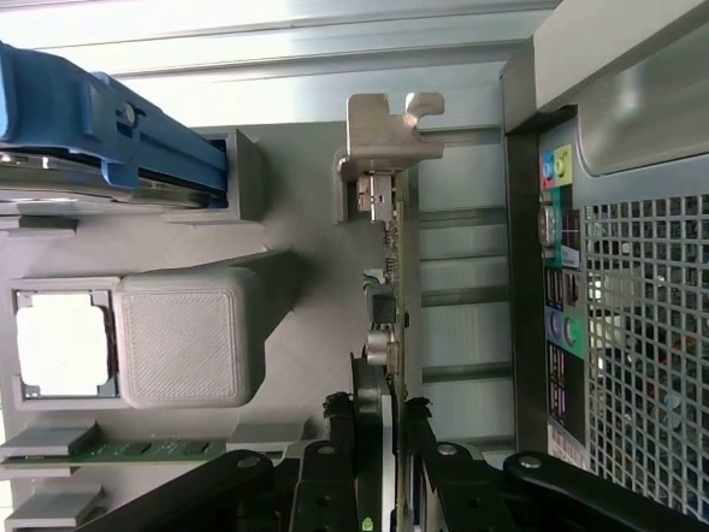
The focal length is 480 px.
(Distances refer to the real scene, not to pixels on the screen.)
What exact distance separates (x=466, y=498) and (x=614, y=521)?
0.025m

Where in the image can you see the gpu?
(391, 279)

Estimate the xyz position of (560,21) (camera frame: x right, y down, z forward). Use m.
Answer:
(0.068, -0.081, 0.156)

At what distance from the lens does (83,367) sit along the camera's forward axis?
224 mm

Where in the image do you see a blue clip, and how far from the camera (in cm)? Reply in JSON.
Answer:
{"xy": [87, 112], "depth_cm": 8.8}

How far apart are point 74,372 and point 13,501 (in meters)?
0.090

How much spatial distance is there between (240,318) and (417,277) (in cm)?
15.1

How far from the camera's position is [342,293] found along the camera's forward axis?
9.33 inches

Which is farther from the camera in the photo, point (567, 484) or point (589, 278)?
point (589, 278)

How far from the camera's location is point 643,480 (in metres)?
0.152

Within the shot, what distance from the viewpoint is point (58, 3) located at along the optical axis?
23.4cm

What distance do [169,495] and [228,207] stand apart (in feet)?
0.427

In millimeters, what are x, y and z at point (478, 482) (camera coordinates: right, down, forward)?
(24, 41, 89)

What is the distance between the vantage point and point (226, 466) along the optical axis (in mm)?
96

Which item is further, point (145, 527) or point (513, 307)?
point (513, 307)

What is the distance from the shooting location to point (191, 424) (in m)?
0.241

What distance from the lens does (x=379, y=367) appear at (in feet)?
0.523

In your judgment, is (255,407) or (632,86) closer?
(632,86)

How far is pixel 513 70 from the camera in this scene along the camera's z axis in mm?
205
